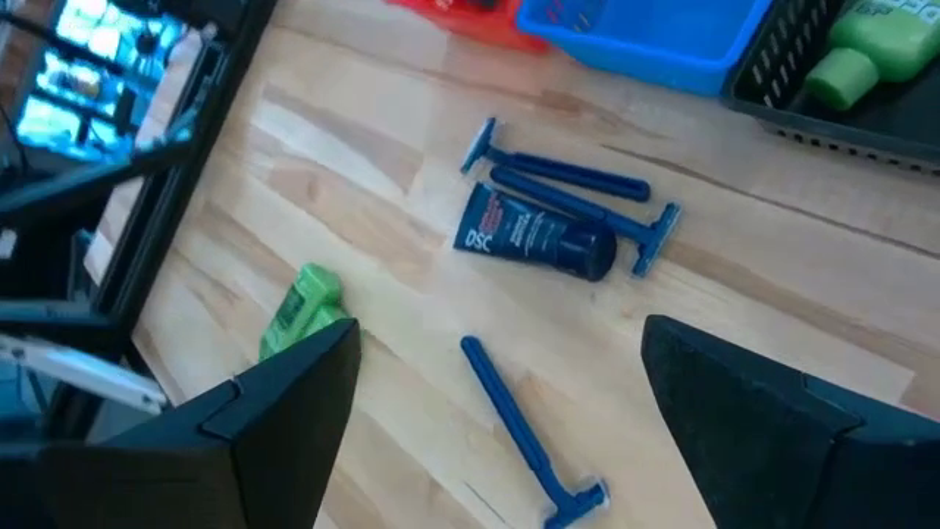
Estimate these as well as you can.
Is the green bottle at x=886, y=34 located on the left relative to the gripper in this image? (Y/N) N
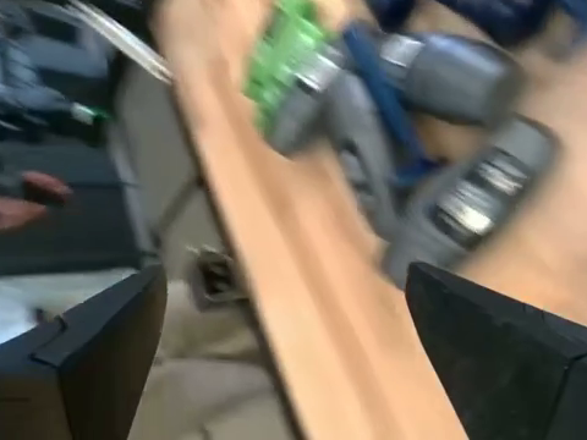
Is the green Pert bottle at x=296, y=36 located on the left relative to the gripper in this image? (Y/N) N
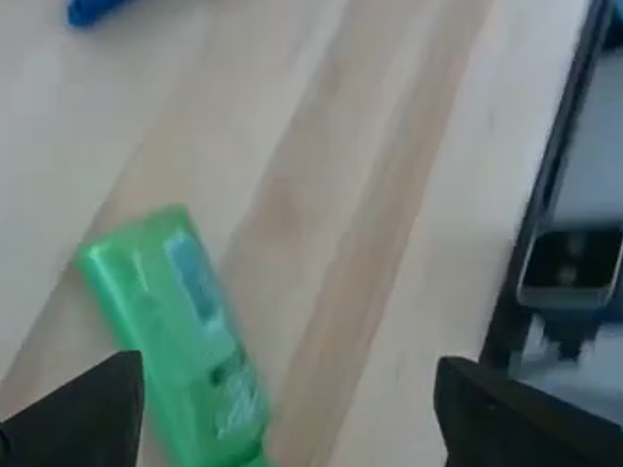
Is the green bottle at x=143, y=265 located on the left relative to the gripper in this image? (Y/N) Y
